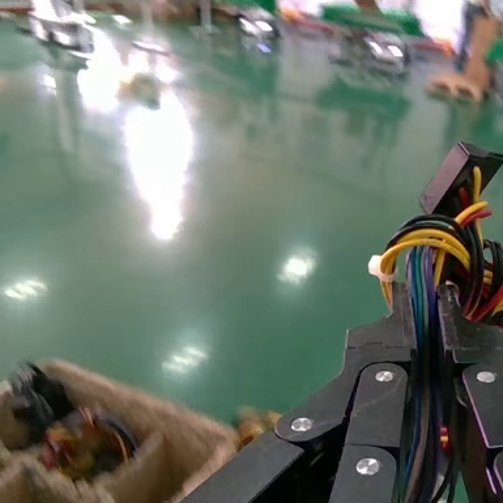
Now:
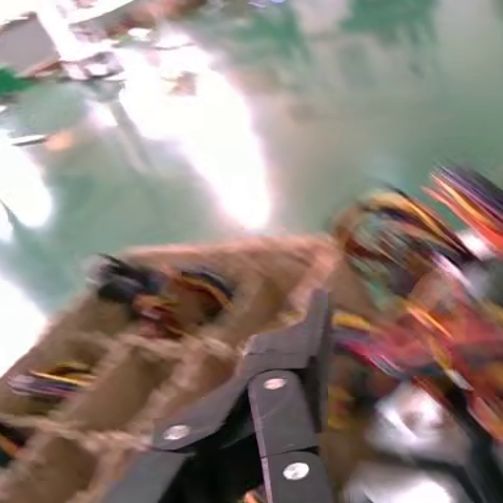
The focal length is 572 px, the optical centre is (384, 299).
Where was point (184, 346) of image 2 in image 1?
[75, 487]
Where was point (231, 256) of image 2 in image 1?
[143, 409]
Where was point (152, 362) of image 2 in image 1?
[41, 493]
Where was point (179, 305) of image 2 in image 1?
[82, 442]
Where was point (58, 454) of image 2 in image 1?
out of view
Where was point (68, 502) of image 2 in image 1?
out of view
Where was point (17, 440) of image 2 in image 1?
out of view
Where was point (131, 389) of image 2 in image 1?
out of view
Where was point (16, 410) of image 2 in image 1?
out of view
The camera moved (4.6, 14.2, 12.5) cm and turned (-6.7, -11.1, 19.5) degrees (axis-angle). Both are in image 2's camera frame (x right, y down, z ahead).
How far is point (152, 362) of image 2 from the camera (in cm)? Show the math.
In image 1: (41, 493)
Lens distortion: small
Without the rotation = (41, 493) rotated by (6.7, 11.1, -19.5) degrees = (247, 483)
Shift in y = 483 - 362 = 121 px
Pixels from centre = 483 - 299 = 184 px
Depth = (focal length * move down - pixels from centre * move ahead) / shift = (572 * 14.2 - 184 * 12.5) / 121 = (8122.4 - 2300) / 121 = 5822.4 / 121 = 48.1 cm
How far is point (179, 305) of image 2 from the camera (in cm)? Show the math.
In image 1: (82, 442)
Lens distortion: small
Without the rotation = (82, 442) rotated by (6.7, 11.1, -19.5) degrees = (263, 432)
Shift in y = 432 - 305 = 127 px
Pixels from centre = 432 - 299 = 133 px
Depth = (focal length * move down - pixels from centre * move ahead) / shift = (572 * 14.2 - 133 * 12.5) / 127 = (8122.4 - 1662.5) / 127 = 6459.9 / 127 = 50.9 cm
